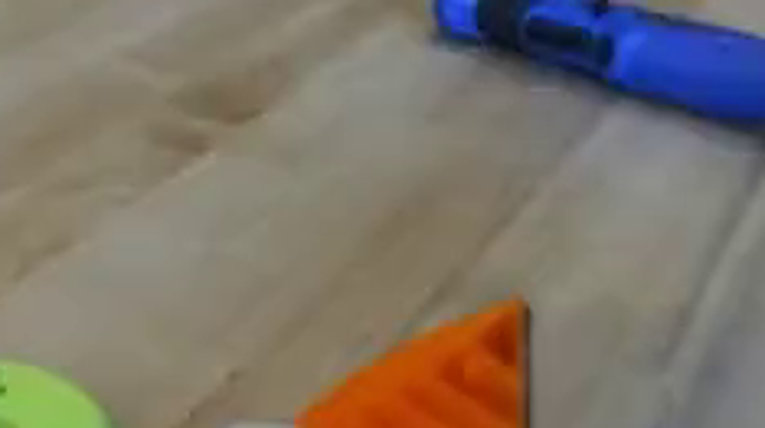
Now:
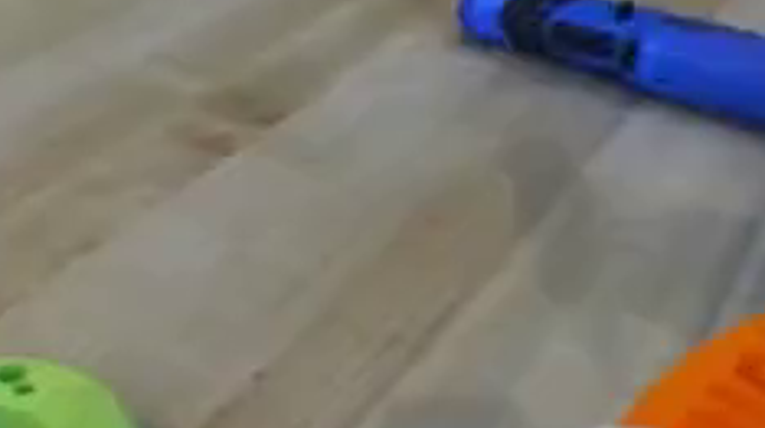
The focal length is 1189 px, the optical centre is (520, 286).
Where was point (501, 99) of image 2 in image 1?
[477, 96]
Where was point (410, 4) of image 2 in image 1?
[386, 1]
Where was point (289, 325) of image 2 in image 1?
[264, 324]
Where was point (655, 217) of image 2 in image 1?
[631, 214]
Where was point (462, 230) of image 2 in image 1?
[438, 228]
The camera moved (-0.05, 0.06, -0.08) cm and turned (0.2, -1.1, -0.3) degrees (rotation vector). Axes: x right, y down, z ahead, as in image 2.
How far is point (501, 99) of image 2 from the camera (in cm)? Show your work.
In image 1: (477, 96)
Lens distortion: small
Without the rotation = (477, 96) rotated by (-0.2, 1.1, 0.3) degrees = (501, 100)
Shift in y = 100 - 99 = 1 px, too small to triangulate
Estimated depth ~ 61.4 cm
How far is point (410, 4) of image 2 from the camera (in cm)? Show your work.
In image 1: (386, 1)
Lens distortion: small
Without the rotation = (386, 1) rotated by (-0.2, 1.1, 0.3) degrees = (411, 5)
Shift in x = 411 - 410 = 1 px, too small to triangulate
Estimated depth ~ 69.3 cm
